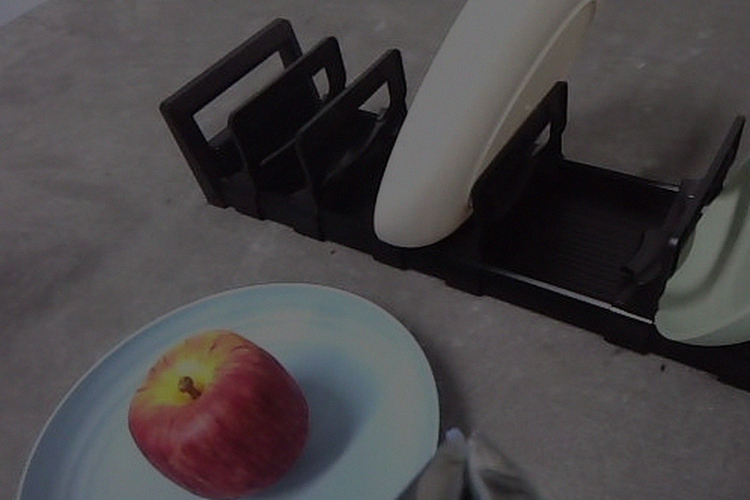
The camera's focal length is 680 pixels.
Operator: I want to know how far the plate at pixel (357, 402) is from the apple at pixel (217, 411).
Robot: approximately 0.089 meters
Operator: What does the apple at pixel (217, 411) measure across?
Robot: approximately 0.075 meters
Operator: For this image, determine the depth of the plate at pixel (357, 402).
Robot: approximately 0.356 meters
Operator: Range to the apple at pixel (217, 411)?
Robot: approximately 0.279 meters
